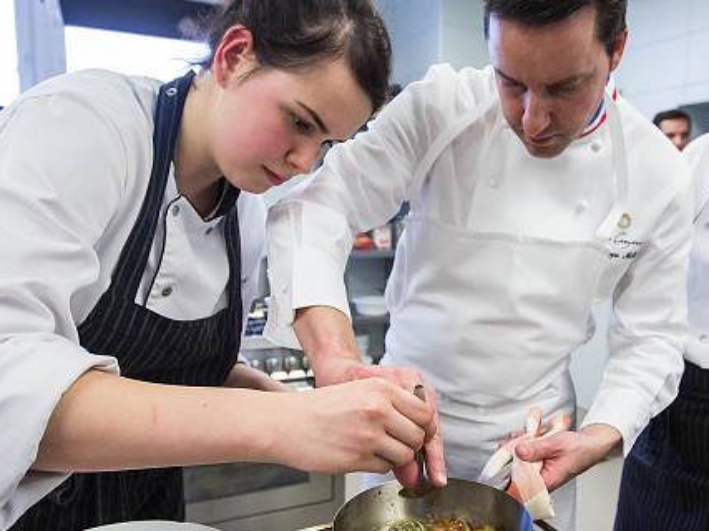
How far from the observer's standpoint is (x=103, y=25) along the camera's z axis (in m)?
2.32

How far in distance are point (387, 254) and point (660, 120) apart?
1.89 meters

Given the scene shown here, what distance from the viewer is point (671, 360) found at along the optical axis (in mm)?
1133

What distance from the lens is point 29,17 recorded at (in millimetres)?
3191

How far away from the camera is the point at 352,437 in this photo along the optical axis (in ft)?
2.21

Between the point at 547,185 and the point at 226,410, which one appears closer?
the point at 226,410

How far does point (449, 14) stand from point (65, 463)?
4.63 m

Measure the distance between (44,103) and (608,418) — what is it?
961 mm

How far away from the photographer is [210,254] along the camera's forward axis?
41.4 inches

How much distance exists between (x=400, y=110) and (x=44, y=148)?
650 mm

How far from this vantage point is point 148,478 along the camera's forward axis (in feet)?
3.69

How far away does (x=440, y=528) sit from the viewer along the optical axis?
2.60ft

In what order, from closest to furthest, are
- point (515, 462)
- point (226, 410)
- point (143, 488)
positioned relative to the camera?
point (226, 410)
point (515, 462)
point (143, 488)

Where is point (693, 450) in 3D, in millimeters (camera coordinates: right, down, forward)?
(722, 395, 1274)

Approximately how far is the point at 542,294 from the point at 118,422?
812 millimetres

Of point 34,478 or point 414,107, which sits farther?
point 414,107

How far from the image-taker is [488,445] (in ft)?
4.02

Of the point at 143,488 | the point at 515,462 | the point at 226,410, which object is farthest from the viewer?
the point at 143,488

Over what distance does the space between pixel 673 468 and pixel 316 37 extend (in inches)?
45.3

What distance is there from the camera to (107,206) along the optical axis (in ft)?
2.69

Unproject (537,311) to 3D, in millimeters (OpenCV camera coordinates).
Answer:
(353, 88, 1193)

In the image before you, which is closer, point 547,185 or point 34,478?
point 34,478

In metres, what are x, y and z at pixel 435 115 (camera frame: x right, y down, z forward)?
(0.16, -0.29, 1.23)
